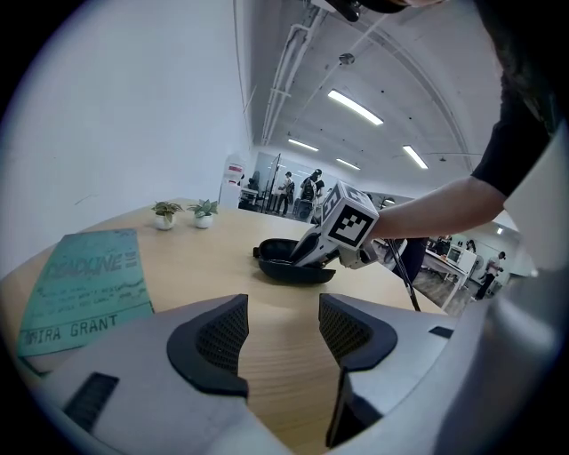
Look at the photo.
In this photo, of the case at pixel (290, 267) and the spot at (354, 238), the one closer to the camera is the spot at (354, 238).
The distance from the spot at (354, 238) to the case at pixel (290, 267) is 11.5 cm.
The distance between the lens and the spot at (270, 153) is 504.8 cm.
